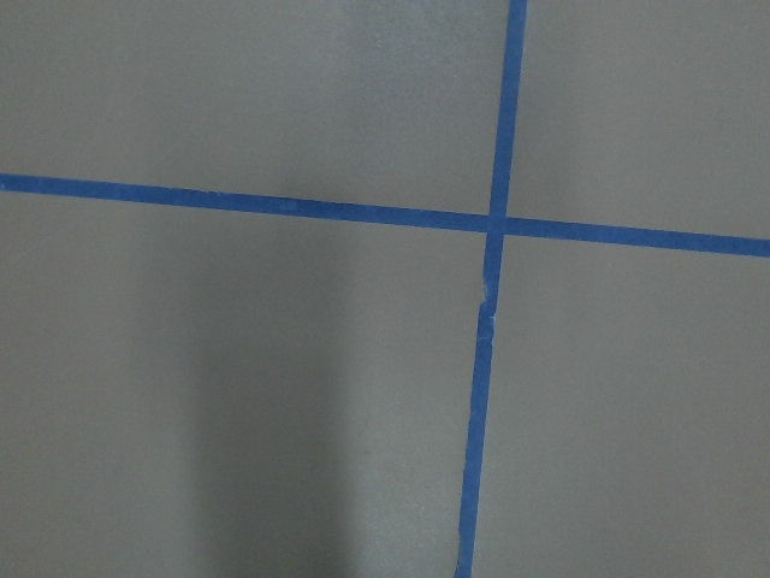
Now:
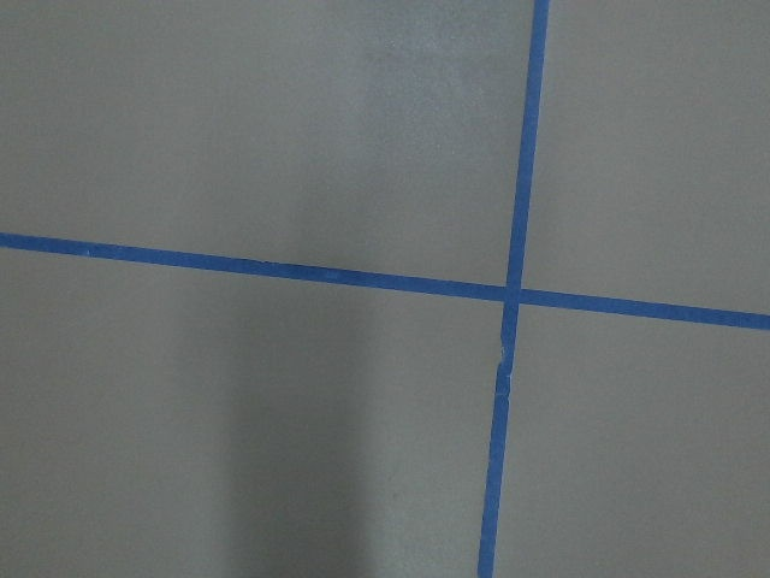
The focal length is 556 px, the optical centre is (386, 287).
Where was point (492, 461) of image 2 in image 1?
[474, 412]
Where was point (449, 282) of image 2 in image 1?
[424, 212]
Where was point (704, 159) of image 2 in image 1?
[718, 62]
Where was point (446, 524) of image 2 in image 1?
[424, 481]
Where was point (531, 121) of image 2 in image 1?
[517, 18]
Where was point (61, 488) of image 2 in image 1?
out of view
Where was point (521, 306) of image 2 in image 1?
[506, 237]
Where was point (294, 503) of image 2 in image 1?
[254, 463]
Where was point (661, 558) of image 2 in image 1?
[659, 511]
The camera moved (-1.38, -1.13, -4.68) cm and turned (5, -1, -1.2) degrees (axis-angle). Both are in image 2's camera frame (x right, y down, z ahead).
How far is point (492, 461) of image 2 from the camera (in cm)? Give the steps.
Match in image 1: (474, 412)
Lens distortion: small
With the camera's turn undone = (474, 412) rotated by (-5, 1, 1.2) degrees = (483, 467)
Disparity in x = 483 − 492 = -9 px, too small to triangulate
Estimated depth ≈ 36.6 cm
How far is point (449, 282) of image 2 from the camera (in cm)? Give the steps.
Match in image 1: (424, 212)
Lens distortion: small
With the camera's turn undone = (424, 212) rotated by (-5, 1, 1.2) degrees = (434, 262)
Disparity in y = 262 − 282 = -20 px
Pixels from centre = 262 − 287 = -25 px
Depth = (focal length × move down − pixels from centre × move ahead) ÷ disparity = (556 × (-1.13) − (-25) × (-4.68)) ÷ (-20) = (-628.28 − 117) ÷ (-20) = -745.28 ÷ (-20) = 37.3 cm
